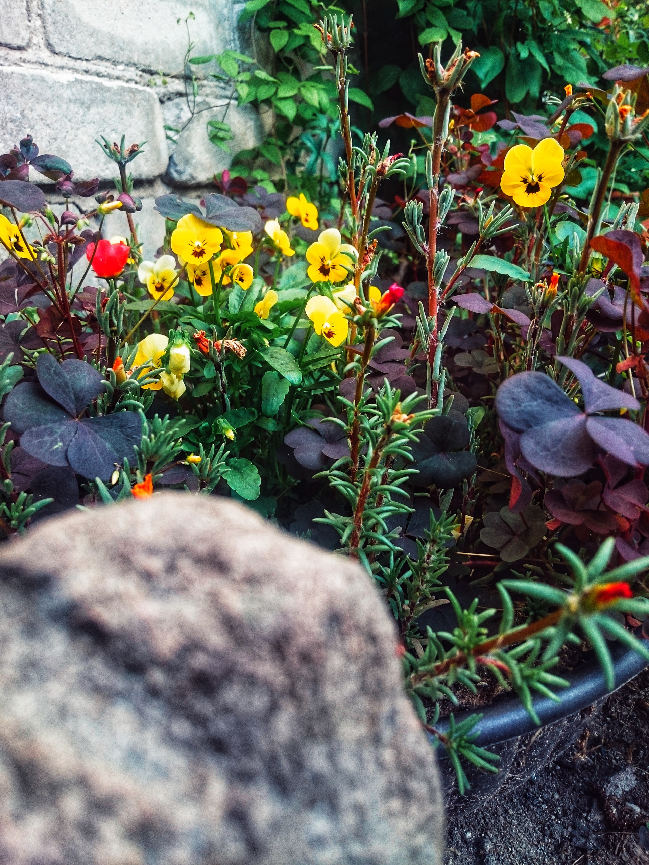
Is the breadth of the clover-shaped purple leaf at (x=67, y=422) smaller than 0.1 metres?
Yes

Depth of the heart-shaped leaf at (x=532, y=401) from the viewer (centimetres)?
About 28.7 centimetres

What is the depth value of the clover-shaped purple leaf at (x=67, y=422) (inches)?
About 11.9 inches

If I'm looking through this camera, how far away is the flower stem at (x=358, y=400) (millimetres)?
About 309 millimetres

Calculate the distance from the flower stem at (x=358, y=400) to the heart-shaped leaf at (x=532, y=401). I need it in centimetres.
About 6.8 centimetres

